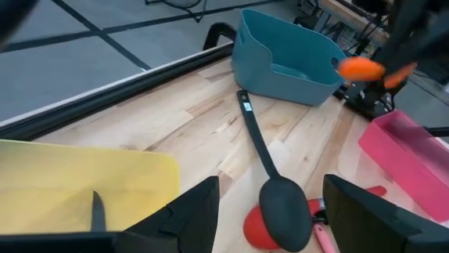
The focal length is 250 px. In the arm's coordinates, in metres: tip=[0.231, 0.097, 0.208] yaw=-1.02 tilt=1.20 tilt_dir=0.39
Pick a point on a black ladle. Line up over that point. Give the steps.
Black ladle: pixel (274, 199)
Where the gripper would land: below the picture
Error right in the picture ≈ 0.087 m
Error up in the picture ≈ 0.127 m
Picture right, in the arm's axes = (cos(yaw), sin(yaw)) = (cos(-1.02), sin(-1.02)) = (0.523, -0.852)
Picture up, in the arm's axes = (-sin(yaw), cos(yaw)) = (0.852, 0.523)
Move = error right * picture right + error up * picture up = 0.087 * (0.523, -0.852) + 0.127 * (0.852, 0.523) = (0.154, -0.008) m
Goal = tip + move = (0.231, 0.097) + (0.154, -0.008) = (0.385, 0.089) m
Distance to move = sqrt(0.154^2 + (-0.008)^2) = 0.154 m
Lined up before the move (within 0.02 m)? 0.154 >= 0.02, so no
